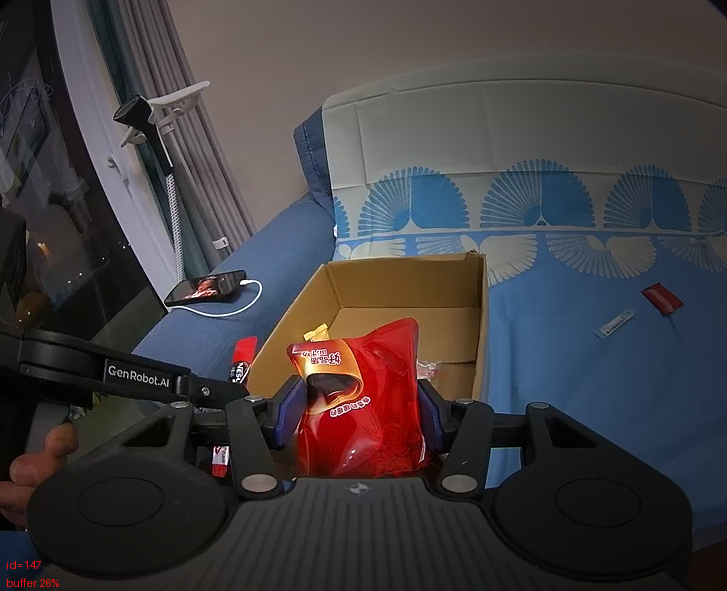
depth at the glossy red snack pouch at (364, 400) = 0.136 meters
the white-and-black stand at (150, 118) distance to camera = 0.667 meters
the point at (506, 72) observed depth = 0.567 meters
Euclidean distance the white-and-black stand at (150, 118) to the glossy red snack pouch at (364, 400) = 0.931 meters
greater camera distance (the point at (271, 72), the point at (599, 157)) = the point at (271, 72)
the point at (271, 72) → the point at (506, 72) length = 0.696 meters
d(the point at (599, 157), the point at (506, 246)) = 0.314 meters
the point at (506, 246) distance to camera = 0.678 meters
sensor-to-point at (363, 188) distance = 0.788 meters
